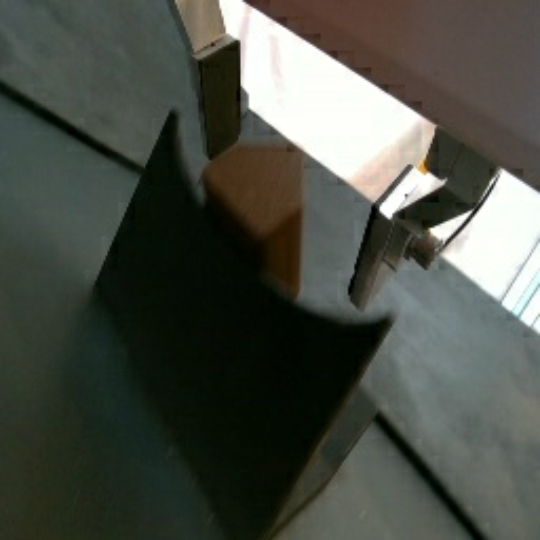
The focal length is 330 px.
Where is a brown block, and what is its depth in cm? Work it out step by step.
Position in the image: (254, 195)
Edge pixels: (214, 217), (301, 220)
Apparent size = √((301 - 214)² + (220 - 217)²) = 87 px
Physical size ≈ 3.3 cm
Distance from the camera = focal length × physical size / apparent size = 330 × 3.3 / 87 = 12.5 cm
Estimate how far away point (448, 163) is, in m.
0.097
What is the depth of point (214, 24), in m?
0.124
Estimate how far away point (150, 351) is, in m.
0.139
